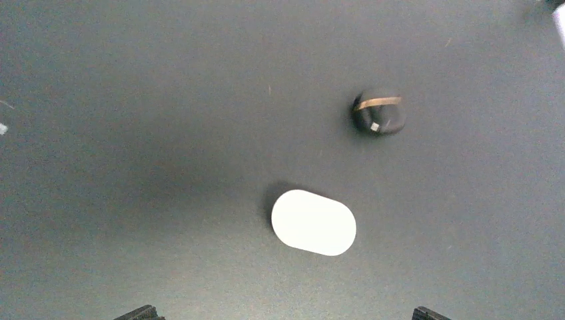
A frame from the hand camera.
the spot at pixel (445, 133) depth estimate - 33 centimeters
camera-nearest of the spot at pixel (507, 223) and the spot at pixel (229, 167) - the spot at pixel (229, 167)
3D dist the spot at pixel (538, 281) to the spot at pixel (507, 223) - 8 centimeters
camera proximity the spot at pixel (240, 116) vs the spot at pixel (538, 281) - the spot at pixel (240, 116)
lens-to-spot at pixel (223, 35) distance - 23 centimeters
